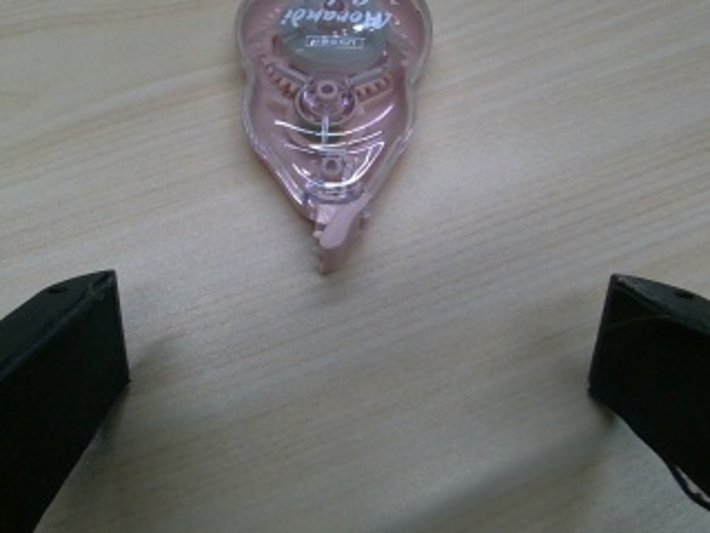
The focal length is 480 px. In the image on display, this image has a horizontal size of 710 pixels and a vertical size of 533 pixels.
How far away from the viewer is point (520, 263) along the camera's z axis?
0.113 m

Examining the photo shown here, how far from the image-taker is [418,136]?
0.127m

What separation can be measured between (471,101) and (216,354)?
0.094 m

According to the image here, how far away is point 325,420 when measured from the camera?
0.310ft

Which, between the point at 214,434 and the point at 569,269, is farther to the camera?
the point at 569,269

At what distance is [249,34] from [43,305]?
3.64 inches

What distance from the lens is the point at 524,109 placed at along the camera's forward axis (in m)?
0.133

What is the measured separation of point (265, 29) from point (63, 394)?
10.4cm

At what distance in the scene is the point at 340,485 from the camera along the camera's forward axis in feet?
0.294

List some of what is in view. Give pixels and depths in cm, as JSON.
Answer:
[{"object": "dispenser", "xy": [327, 101], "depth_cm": 11.5}]

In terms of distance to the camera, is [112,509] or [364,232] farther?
[364,232]

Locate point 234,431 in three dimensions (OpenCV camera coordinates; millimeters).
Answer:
(-24, 32, 92)

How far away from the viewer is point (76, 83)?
128 millimetres

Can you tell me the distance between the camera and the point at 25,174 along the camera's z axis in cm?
11.4

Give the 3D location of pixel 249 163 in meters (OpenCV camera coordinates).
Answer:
(-0.027, -0.026, 0.120)

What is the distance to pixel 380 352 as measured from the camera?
0.332 feet

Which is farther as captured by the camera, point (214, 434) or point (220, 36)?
point (220, 36)

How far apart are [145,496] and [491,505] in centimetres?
6.4
